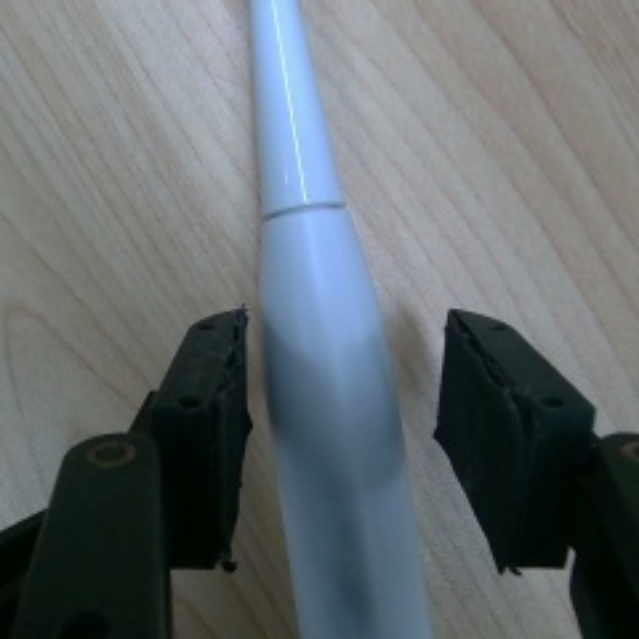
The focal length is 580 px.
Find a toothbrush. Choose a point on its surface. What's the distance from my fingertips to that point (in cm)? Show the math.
Where the fingertips would meet: at (343, 352), depth ≈ 11.2 cm
Toothbrush: at (331, 384), depth ≈ 9.0 cm
Ahead = object depth - fingertip depth = 9.0 - 11.2 = -2.2 cm
Right of the fingertips ≈ -0.4 cm
Down from the fingertips ≈ 0.4 cm
Distance = sqrt(ahead^2 + right^2 + down^2) = sqrt((-2.2)^2 + (-0.4)^2 + 0.4^2) = 2.3 cm
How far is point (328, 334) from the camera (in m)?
0.090
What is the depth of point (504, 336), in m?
0.087
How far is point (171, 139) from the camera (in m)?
0.119
